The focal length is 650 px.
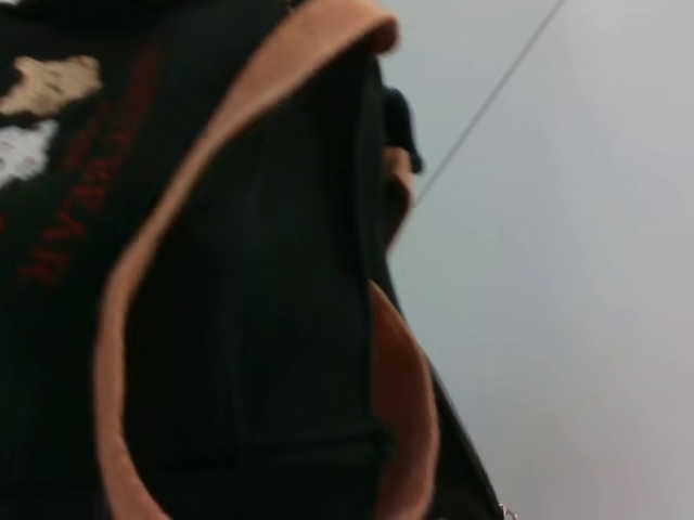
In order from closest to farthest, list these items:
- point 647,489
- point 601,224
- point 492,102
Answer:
1. point 647,489
2. point 601,224
3. point 492,102

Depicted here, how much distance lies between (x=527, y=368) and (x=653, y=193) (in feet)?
0.616

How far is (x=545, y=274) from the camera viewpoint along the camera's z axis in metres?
0.585

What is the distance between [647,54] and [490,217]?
0.212 m

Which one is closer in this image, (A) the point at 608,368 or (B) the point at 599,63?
(A) the point at 608,368

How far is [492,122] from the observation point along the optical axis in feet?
2.197

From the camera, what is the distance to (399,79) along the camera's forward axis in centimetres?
73.7

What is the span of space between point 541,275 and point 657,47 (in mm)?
250

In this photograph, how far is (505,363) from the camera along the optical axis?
1.863 feet

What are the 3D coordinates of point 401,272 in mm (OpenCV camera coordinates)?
(47, 11, 645)

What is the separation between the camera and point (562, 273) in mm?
579

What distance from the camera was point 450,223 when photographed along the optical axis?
64.5 cm

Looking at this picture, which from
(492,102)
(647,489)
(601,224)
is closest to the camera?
(647,489)

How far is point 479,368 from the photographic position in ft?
1.890

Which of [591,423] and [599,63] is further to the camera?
[599,63]

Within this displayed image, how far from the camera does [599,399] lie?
524mm

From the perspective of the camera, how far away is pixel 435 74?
72.1cm

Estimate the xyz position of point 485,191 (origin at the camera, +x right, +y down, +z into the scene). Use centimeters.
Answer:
(12.9, -6.9, 64.4)

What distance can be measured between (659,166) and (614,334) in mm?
160

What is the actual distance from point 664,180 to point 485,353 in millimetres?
215

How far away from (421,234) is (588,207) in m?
0.157

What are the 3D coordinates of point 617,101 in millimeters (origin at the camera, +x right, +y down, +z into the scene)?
(248, -151, 623)

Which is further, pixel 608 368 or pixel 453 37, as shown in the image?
pixel 453 37
